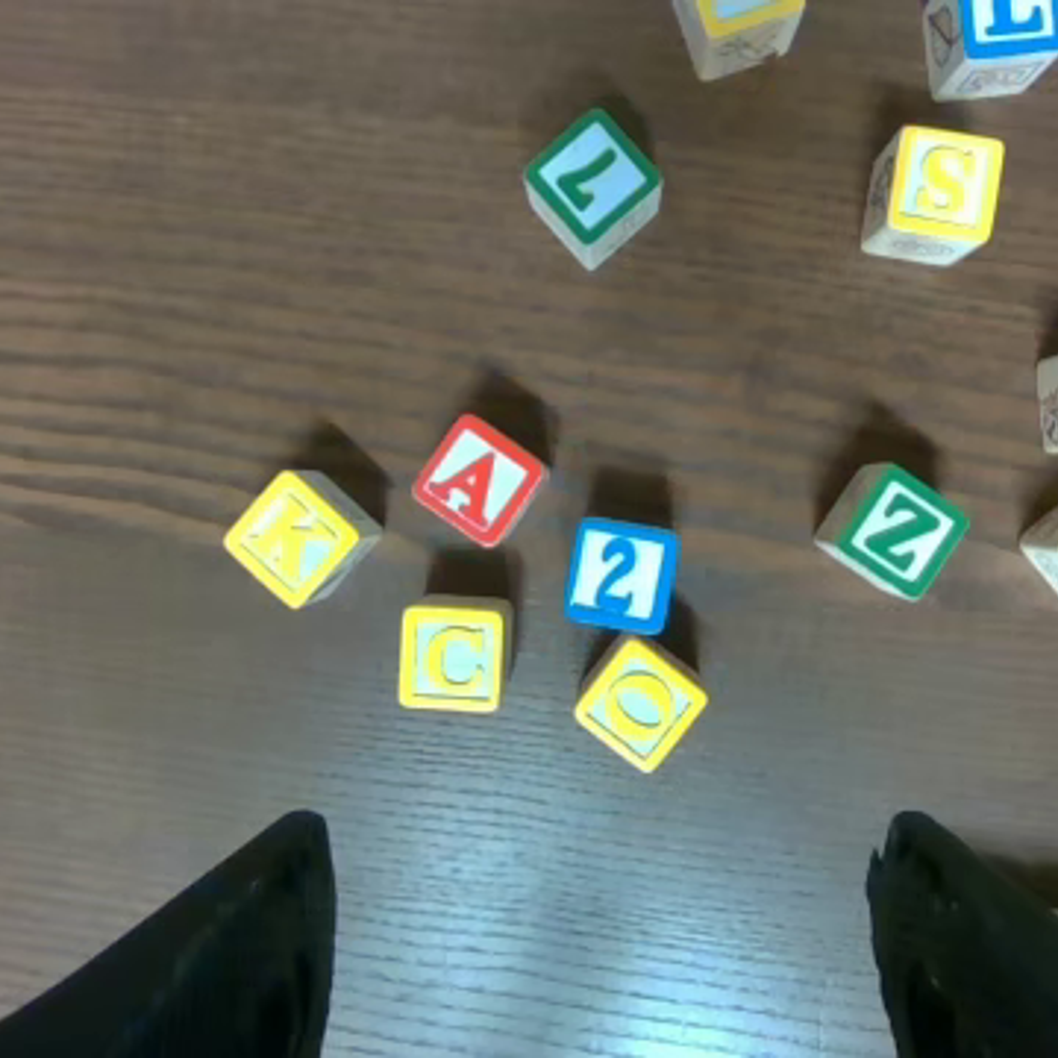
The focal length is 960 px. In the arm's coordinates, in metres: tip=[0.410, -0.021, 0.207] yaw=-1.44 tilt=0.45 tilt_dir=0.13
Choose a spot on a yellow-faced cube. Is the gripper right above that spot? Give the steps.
Yellow-faced cube: pixel (642, 695)
Going straight down, the gripper lands at: (591, 629)
Gap right in the picture ≈ 0.015 m
Gap up in the picture ≈ -0.016 m
Picture right, in the arm's axes = (cos(yaw), sin(yaw)) = (cos(-1.44), sin(-1.44)) = (0.130, -0.991)
Picture up, in the arm's axes = (-sin(yaw), cos(yaw)) = (0.991, 0.130)
Move = gap right · picture right + gap up · picture up = 0.015 · (0.130, -0.991) + (-0.016) · (0.991, 0.130) = (-0.014, -0.017) m
Target = tip + move = (0.410, -0.021) + (-0.014, -0.017) = (0.396, -0.038) m
Length of the move = √((-0.014)² + (-0.017)²) = 0.022 m
Lined up (within 0.02 m)? 0.022 ≥ 0.02, so no
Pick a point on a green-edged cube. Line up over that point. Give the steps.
Green-edged cube: pixel (891, 530)
Going straight down, the gripper lands at: (591, 629)
Gap right in the picture ≈ 0.086 m
Gap up in the picture ≈ 0.033 m
Picture right, in the arm's axes = (cos(yaw), sin(yaw)) = (cos(-1.44), sin(-1.44)) = (0.130, -0.991)
Picture up, in the arm's axes = (-sin(yaw), cos(yaw)) = (0.991, 0.130)
Move = gap right · picture right + gap up · picture up = 0.086 · (0.130, -0.991) + 0.033 · (0.991, 0.130) = (0.044, -0.081) m
Target = tip + move = (0.410, -0.021) + (0.044, -0.081) = (0.454, -0.102) m
Length of the move = √(0.044² + (-0.081)²) = 0.092 m
Lined up before the move (within 0.02 m)? 0.092 ≥ 0.02, so no
